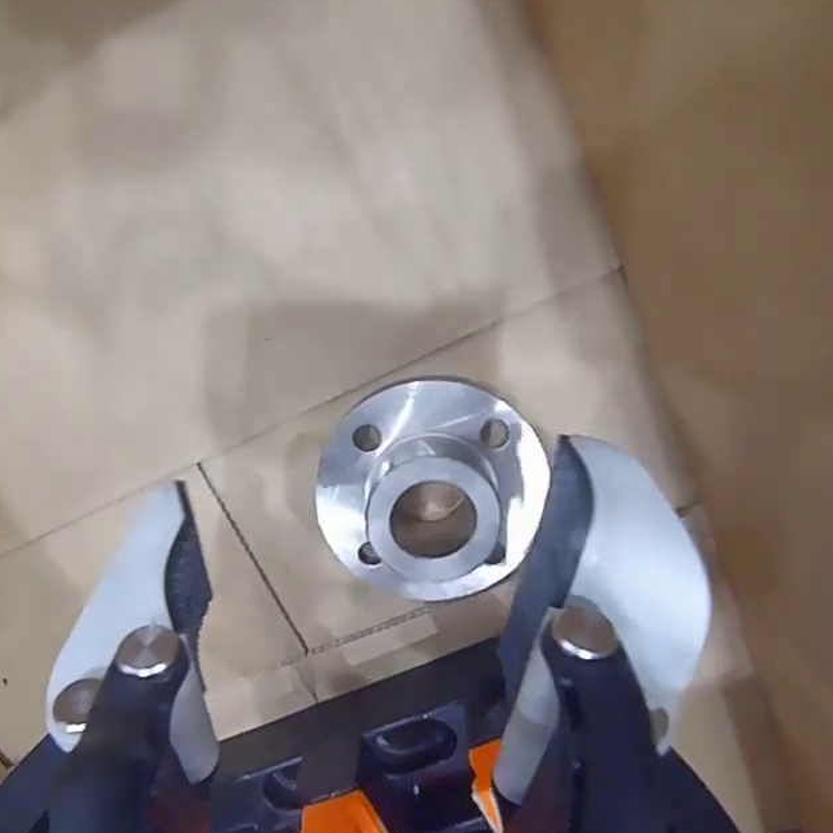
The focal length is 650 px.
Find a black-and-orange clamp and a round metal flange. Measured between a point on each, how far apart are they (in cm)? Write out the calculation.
Black-and-orange clamp: at (363, 814), depth ≈ 15.8 cm
Round metal flange: at (431, 503), depth ≈ 16.6 cm
Offset across the image ≈ 7.6 cm
Depth offset = 16.6 − 15.8 = 0.8 cm
Distance = √(offset across the image² + depth offset²) = √(7.6² + 0.8²) = 7.6 cm
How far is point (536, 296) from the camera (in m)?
0.15
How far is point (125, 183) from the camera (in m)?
0.15
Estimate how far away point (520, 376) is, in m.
0.16
